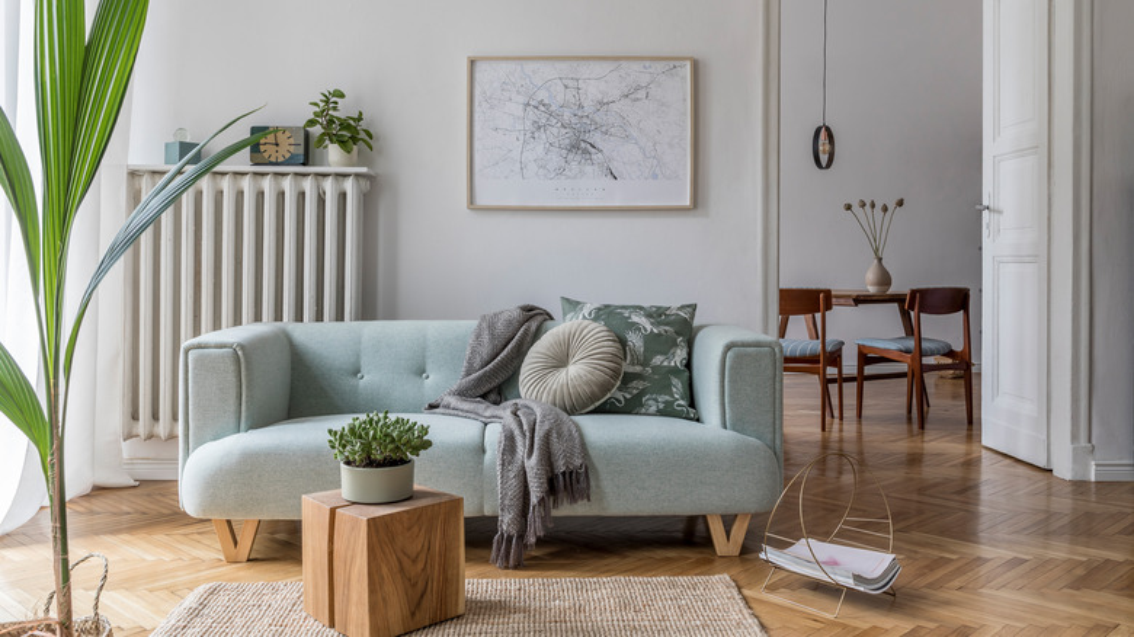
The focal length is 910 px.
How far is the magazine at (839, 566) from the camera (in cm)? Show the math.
Endpoints: (761, 551), (897, 576)
Real size ≈ 37.3 cm
Apparent size = √((897 − 761)² + (576 − 551)²) = 138 px
Depth = focal length × real size / apparent size = 910 × 37.3 / 138 = 246.0 cm
